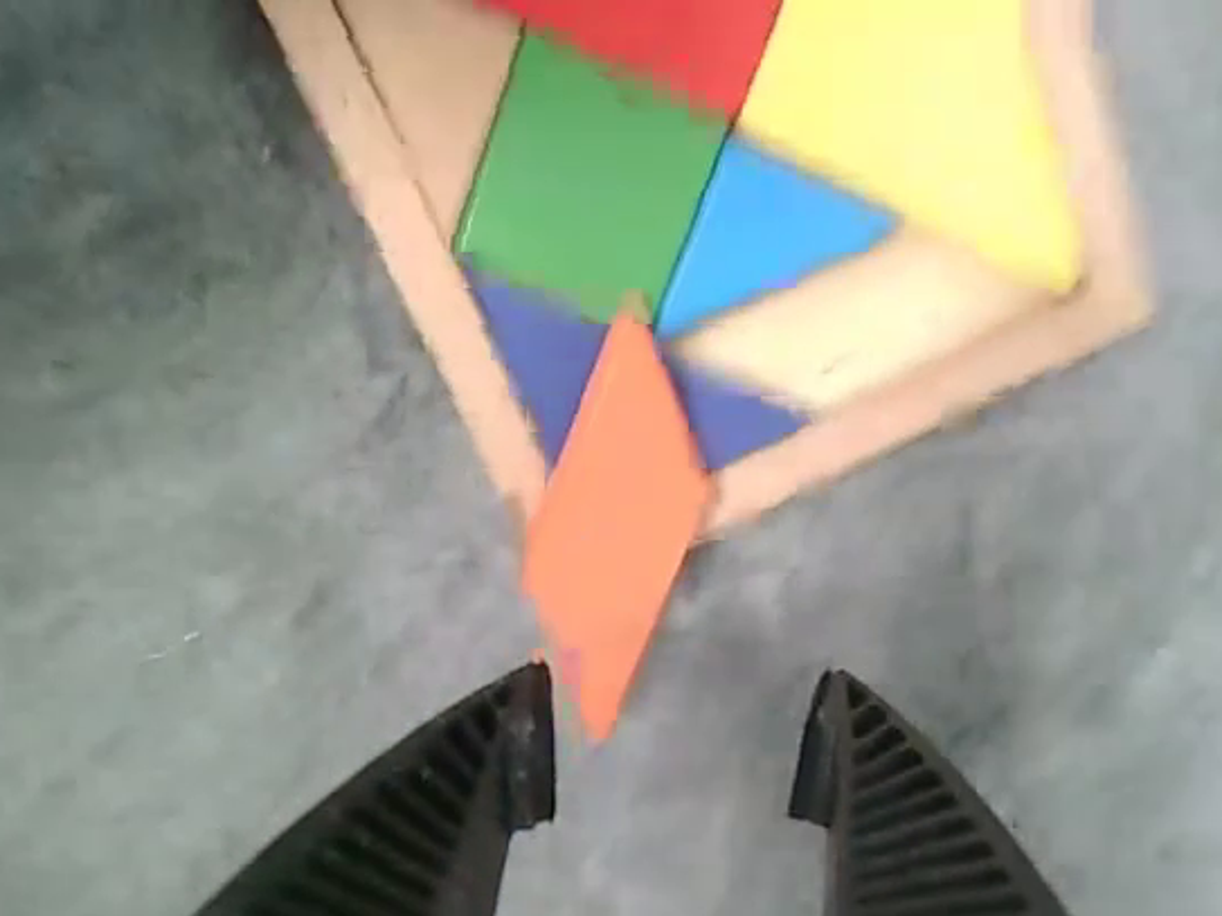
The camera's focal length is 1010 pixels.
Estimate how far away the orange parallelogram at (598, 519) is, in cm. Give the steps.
Real size ≈ 2.7 cm
Opposite edges: (542, 496), (685, 556)
Size in the image = sqrt((685 - 542)^2 + (556 - 496)^2) = 155 px
Depth = focal length * real size / size in the image = 1010 * 2.7 / 155 = 17.6 cm
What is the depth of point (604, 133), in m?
0.17
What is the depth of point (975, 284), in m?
0.19
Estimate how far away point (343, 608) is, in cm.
18.7
